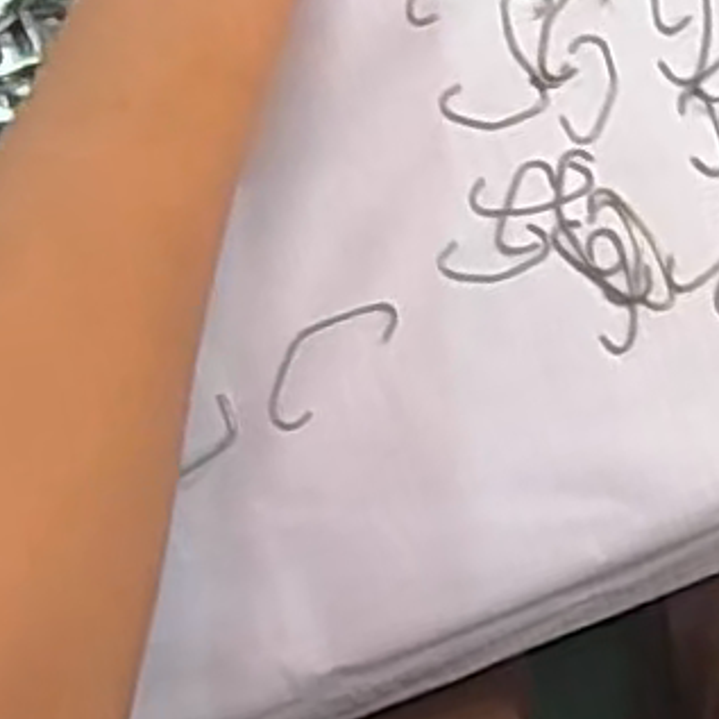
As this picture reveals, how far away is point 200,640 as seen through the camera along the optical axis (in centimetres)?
39.8

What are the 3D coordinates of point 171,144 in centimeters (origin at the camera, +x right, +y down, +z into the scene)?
(-4.0, -4.7, 30.1)

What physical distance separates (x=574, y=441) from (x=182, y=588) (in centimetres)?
11.6

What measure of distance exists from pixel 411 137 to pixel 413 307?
0.167 feet

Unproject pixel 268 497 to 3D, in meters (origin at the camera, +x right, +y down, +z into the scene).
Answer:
(-0.024, 0.038, 0.398)

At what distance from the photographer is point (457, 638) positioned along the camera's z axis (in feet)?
1.323

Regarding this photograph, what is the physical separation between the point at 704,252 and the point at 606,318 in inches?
1.35

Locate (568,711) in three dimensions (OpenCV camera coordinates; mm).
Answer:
(168, 277, 1119)

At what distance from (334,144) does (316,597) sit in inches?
5.08

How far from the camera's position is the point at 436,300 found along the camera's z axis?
39.7cm

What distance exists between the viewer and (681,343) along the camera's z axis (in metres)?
0.385

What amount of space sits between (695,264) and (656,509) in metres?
0.070

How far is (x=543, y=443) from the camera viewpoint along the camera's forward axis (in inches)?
15.25

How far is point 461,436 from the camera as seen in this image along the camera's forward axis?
1.280 feet

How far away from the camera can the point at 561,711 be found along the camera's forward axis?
3.669 feet

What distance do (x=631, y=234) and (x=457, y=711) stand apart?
0.237m

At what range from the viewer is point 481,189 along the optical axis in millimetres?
398

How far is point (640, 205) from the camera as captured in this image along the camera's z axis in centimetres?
39.1
